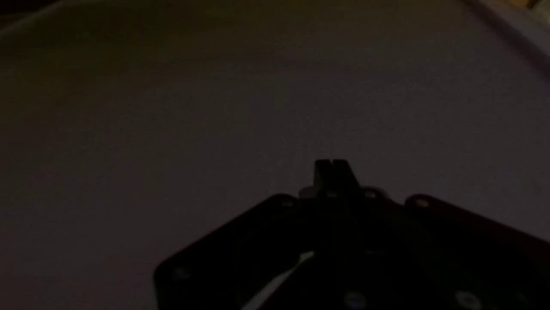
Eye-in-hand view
The distance between the camera and the spot at (331, 192) comes out to 5.1 inches.
